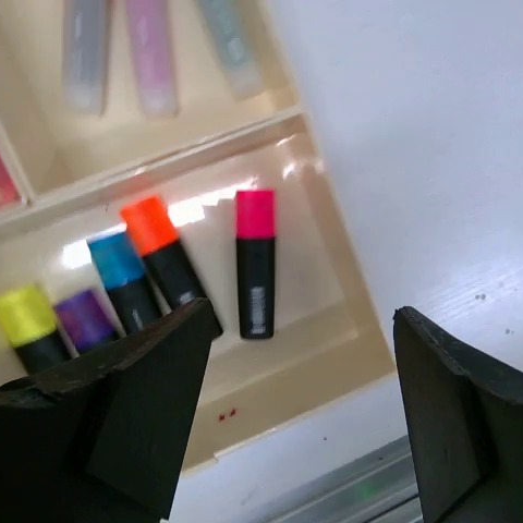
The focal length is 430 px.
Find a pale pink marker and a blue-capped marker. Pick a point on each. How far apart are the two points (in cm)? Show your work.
Pale pink marker: pixel (147, 15), depth ≈ 26.8 cm
Blue-capped marker: pixel (118, 264), depth ≈ 27.1 cm
Offset in the image plane ≈ 15.8 cm
Depth offset = 27.1 - 26.8 = 0.3 cm
Distance = √(offset in the image plane² + depth offset²) = √(15.8² + 0.3²) = 15.8 cm
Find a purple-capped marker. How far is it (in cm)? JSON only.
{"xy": [86, 324], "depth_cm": 27.2}
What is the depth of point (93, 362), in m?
0.091
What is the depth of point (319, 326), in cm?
32.1
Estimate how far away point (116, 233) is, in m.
0.283
